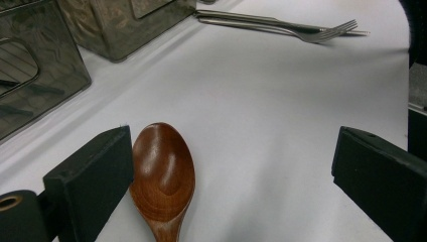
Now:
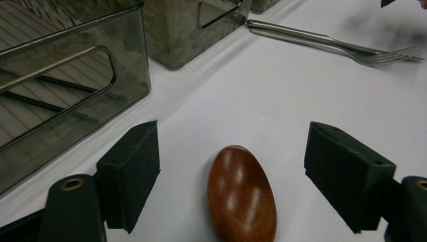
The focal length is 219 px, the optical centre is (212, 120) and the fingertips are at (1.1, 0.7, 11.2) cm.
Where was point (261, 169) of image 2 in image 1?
[183, 143]
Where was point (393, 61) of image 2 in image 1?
[333, 35]
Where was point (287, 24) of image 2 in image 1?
[235, 11]
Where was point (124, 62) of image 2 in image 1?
[49, 54]
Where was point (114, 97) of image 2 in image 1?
[46, 90]
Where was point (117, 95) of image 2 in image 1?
[49, 87]
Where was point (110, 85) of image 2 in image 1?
[34, 78]
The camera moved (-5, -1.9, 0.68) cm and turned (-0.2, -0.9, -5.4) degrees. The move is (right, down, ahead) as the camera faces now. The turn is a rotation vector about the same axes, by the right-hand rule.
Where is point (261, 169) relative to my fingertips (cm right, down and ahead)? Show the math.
Match in image 1: (183, 143)
Lens distortion: small
Without the rotation = (183, 143) rotated by (0.2, 0.9, 5.4) degrees = (185, 140)
Shift in x = 185 − 261 = -76 px
Pixels from centre = 185 − 212 = -27 px
Depth = (focal length × move right − pixels from centre × move ahead) ÷ shift = (219 × (-5) − (-27) × 0.68) ÷ (-76) = (-1095 − (-18.36)) ÷ (-76) = -1076.64 ÷ (-76) = 14.2 cm
Right of the camera = (x − centre x) × depth ÷ focal length = (261 − 212) × 14.2 ÷ 219 = 3.2 cm
Down from the camera = (y − centre y) × depth ÷ focal length = (169 − 120) × 14.2 ÷ 219 = 3.2 cm
From the fingertips = (right, down, depth) − fingertips = (3.2, 3.2, 14.2) − (1.1, 0.7, 11.2) = (2.1, 2.5, 3.0) cm
If I closed now, would that point be between the fingertips? no
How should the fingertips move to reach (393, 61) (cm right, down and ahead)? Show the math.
Match in image 1: (333, 35)
Lens distortion: small
Without the rotation = (333, 35) rotated by (0.2, 0.9, 5.4) degrees = (345, 45)
Shift in x = 345 − 393 = -48 px
Pixels from centre = 345 − 212 = 133 px
Depth = (focal length × move right − pixels from centre × move ahead) ÷ shift = (219 × (-5) − 133 × 0.68) ÷ (-48) = (-1095 − 90.44) ÷ (-48) = -1185.44 ÷ (-48) = 24.7 cm
Right of the camera ≈ 20.7 cm
Down from the camera ≈ -6.8 cm
From the fingertips = (right, down, depth) − fingertips = (20.7, -6.8, 24.7) − (1.1, 0.7, 11.2) = (19.6, -7.5, 13.5) cm
If I closed now, would that point be between the fingertips? no
